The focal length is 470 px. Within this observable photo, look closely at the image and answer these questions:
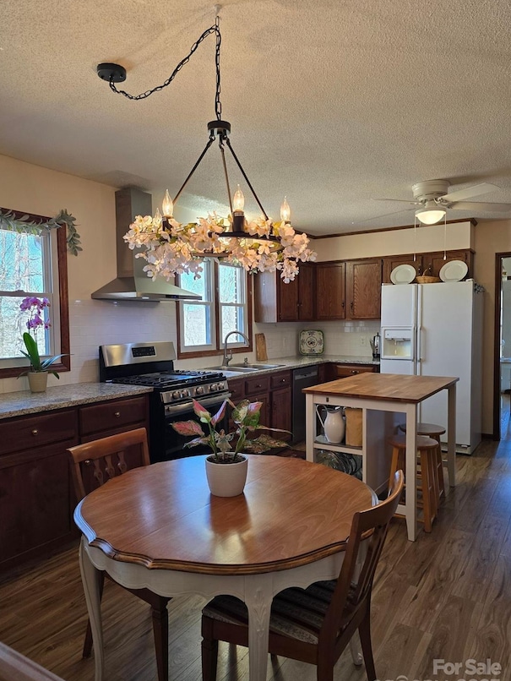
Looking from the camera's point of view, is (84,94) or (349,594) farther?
(84,94)

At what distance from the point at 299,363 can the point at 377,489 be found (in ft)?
6.84

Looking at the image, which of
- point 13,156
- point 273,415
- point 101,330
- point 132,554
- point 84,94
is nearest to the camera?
point 132,554

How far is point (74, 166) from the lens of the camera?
339cm

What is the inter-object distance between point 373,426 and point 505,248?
319 cm

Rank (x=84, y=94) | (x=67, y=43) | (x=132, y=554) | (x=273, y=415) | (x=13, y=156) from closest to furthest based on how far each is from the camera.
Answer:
1. (x=132, y=554)
2. (x=67, y=43)
3. (x=84, y=94)
4. (x=13, y=156)
5. (x=273, y=415)

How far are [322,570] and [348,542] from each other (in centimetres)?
13

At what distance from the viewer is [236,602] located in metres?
1.55

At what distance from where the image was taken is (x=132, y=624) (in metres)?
2.15

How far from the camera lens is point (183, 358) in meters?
4.65

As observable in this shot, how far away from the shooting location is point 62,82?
2208 mm

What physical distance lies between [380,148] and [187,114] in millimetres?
1311

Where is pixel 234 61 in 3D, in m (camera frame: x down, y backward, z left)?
(-1.22, -2.09, 0.09)

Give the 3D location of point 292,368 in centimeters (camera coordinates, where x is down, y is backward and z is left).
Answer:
(31, -519, -41)

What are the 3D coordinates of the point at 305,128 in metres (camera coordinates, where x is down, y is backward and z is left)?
(-1.25, -2.82, -0.29)

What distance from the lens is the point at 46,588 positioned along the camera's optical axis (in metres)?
2.47

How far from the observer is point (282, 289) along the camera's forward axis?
565cm

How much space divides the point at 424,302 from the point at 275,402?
189 centimetres

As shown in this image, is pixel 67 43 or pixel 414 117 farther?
pixel 414 117

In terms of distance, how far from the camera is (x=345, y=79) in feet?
7.42

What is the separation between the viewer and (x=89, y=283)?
373 cm

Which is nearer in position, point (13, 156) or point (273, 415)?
point (13, 156)

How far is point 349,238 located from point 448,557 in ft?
13.6
